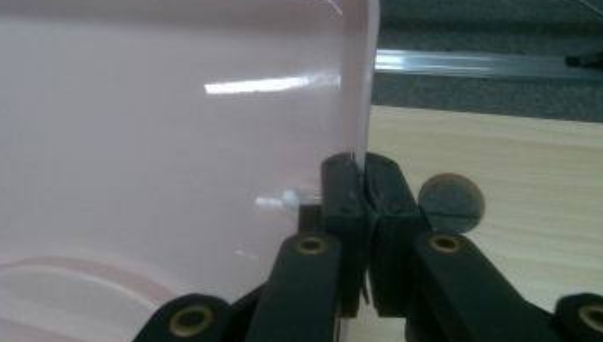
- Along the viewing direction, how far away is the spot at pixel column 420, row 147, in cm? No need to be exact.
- Looks like 30 cm.
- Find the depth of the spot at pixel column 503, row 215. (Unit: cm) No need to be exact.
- About 27 cm.
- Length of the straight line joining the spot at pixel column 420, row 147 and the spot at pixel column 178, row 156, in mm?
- I'd say 198 mm.
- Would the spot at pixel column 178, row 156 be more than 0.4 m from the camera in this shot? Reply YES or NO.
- NO
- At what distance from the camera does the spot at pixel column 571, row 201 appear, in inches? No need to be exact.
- Its depth is about 10 in.
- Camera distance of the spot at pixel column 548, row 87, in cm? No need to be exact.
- I'd say 103 cm.
